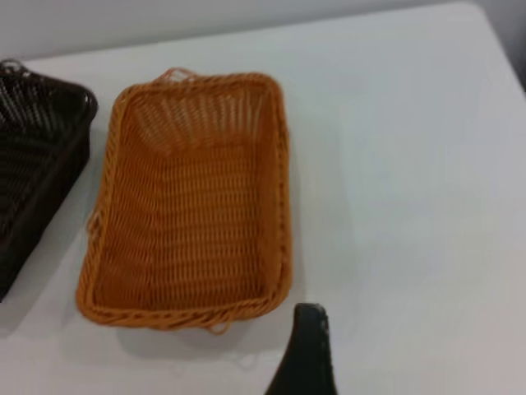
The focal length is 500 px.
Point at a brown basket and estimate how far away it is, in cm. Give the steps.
Pixel: (189, 228)
Edges: (98, 195), (288, 206)
Size in the image = √((288 − 98)² + (206 − 195)²) = 190 px
Physical size ≈ 20.3 cm
Depth = focal length × physical size ÷ size in the image = 500 × 20.3 ÷ 190 = 53.4 cm
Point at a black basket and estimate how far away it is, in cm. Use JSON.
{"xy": [46, 113], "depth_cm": 64.5}
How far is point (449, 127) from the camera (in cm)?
61.0
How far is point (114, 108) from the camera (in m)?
0.59
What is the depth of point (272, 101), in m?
0.56
